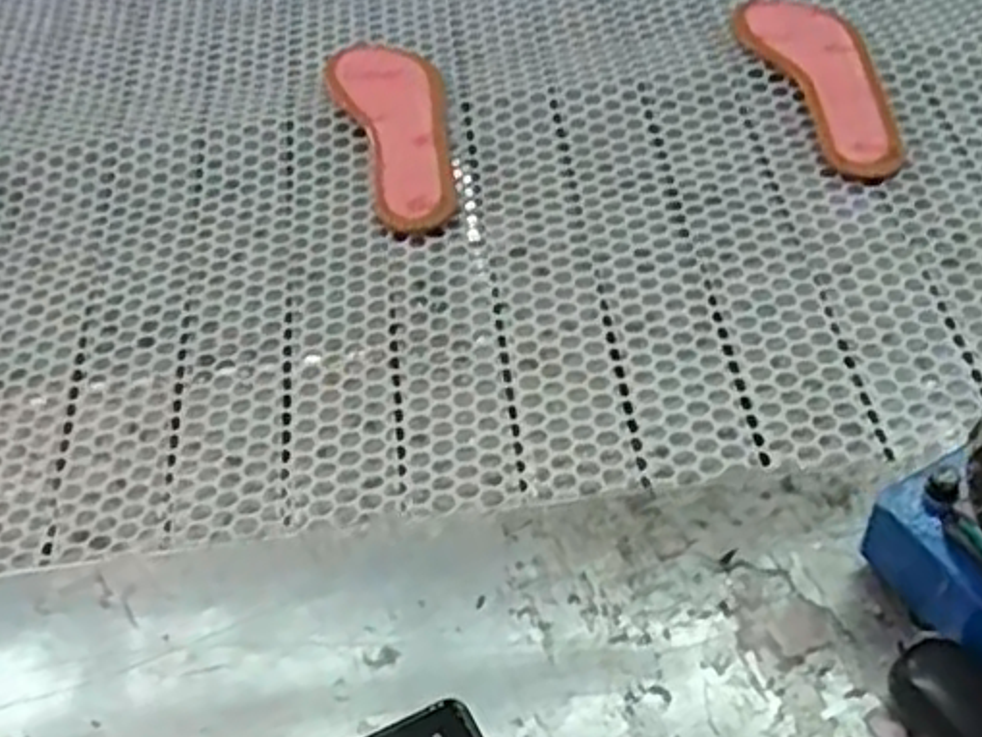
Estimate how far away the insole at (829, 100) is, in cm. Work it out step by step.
Edges: (763, 0), (891, 176)
True size ≈ 15.5 cm
Apparent size = √((891 − 763)² + (176 − 0)²) = 218 px
Focal length ≈ 1130 px
Distance = focal length × true size ÷ apparent size = 1130 × 15.5 ÷ 218 = 80.3 cm
